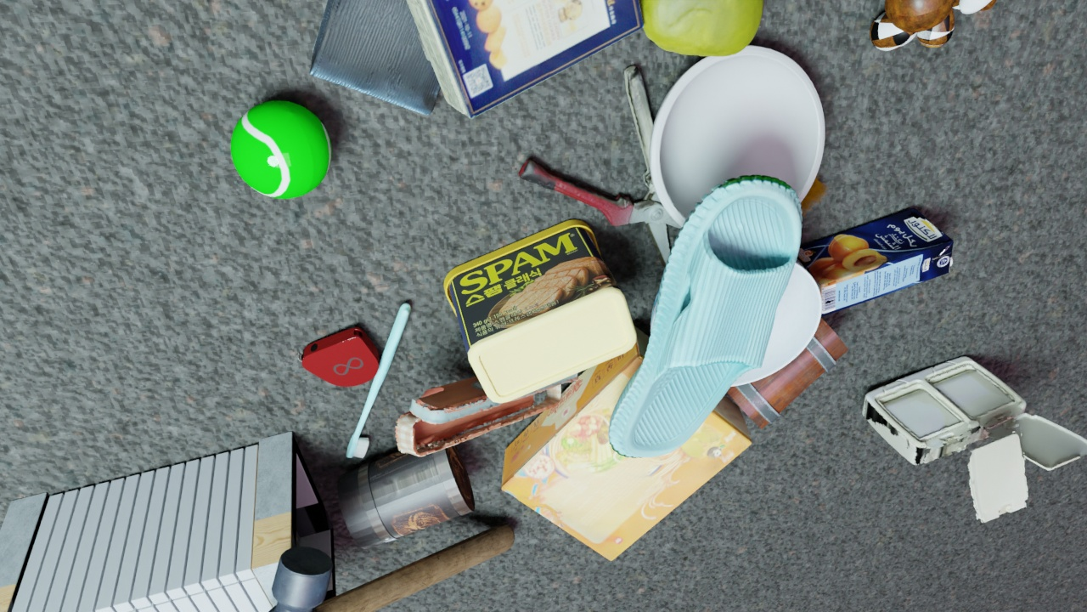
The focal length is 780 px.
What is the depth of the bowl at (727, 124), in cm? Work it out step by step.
Opposite edges: (790, 57), (678, 223)
Actual size ~ 15.8 cm
Size in the image = sqrt((790 - 678)**2 + (223 - 57)**2) = 200 px
Distance from the camera = focal length * actual size / size in the image = 780 * 15.8 / 200 = 61.6 cm
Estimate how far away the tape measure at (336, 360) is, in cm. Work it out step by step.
Opposite edges: (301, 355), (380, 355)
Actual size ~ 6.8 cm
Size in the image = 380 - 301 = 79 px
Distance from the camera = focal length * actual size / size in the image = 780 * 6.8 / 79 = 67.1 cm
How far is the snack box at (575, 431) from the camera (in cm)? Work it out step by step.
Opposite edges: (577, 540), (727, 399)
Actual size ~ 19.9 cm
Size in the image = sqrt((727 - 577)**2 + (540 - 399)**2) = 206 px
Distance from the camera = focal length * actual size / size in the image = 780 * 19.9 / 206 = 75.3 cm
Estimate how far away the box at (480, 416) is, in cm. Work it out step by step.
Opposite edges: (395, 439), (563, 382)
Actual size ~ 15.2 cm
Size in the image = sqrt((563 - 395)**2 + (439 - 382)**2) = 177 px
Distance from the camera = focal length * actual size / size in the image = 780 * 15.2 / 177 = 67.0 cm
